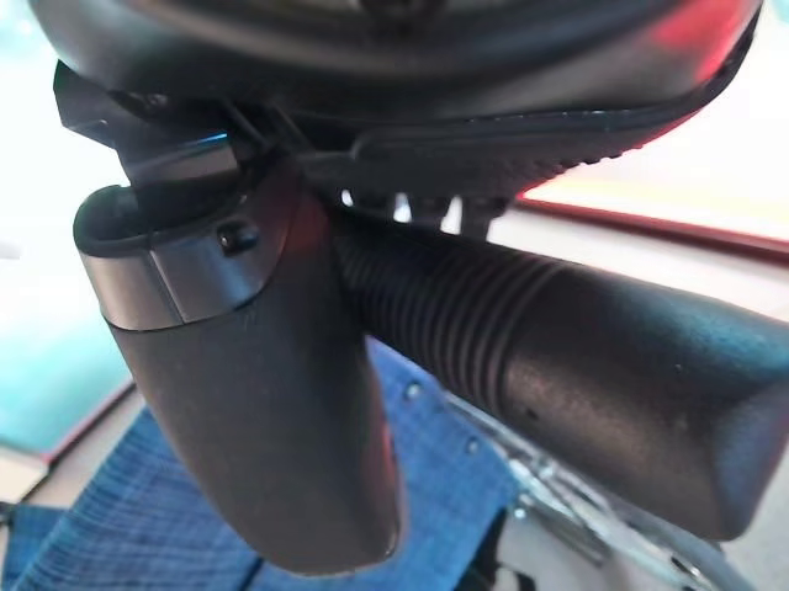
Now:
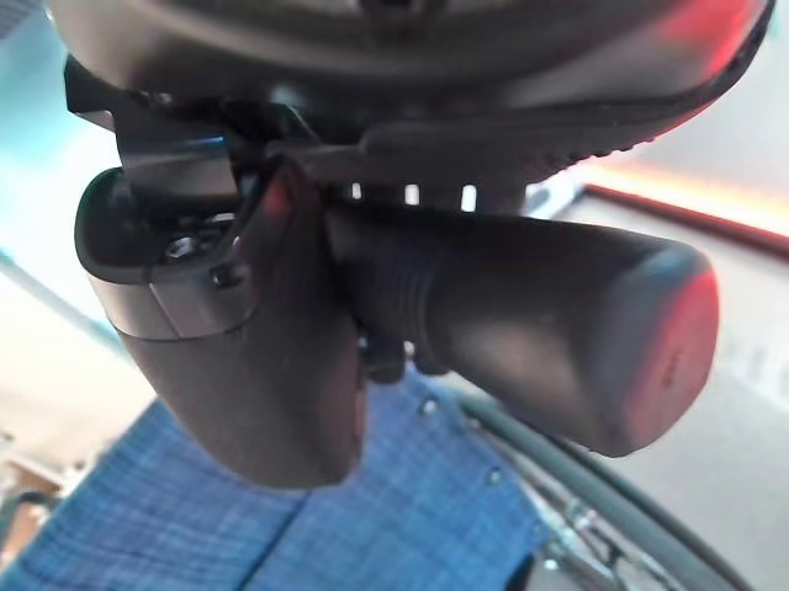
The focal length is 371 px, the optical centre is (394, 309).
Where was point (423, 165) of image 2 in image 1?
on the gripper
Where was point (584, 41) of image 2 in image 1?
on the gripper
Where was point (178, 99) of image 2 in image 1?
on the gripper
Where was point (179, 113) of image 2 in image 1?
on the gripper
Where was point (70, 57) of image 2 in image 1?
on the gripper
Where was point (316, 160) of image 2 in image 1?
on the gripper
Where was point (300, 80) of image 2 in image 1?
on the gripper
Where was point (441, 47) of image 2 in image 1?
on the gripper
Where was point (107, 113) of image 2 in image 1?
on the gripper
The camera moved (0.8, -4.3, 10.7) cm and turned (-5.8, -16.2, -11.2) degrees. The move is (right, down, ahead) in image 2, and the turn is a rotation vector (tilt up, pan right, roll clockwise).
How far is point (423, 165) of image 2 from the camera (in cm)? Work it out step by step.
Match in image 1: it moves with the camera, so can't triangulate
Estimated depth ~ 6.3 cm
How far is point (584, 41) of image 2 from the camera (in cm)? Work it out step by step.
Match in image 1: it moves with the camera, so can't triangulate
Estimated depth ~ 4.4 cm
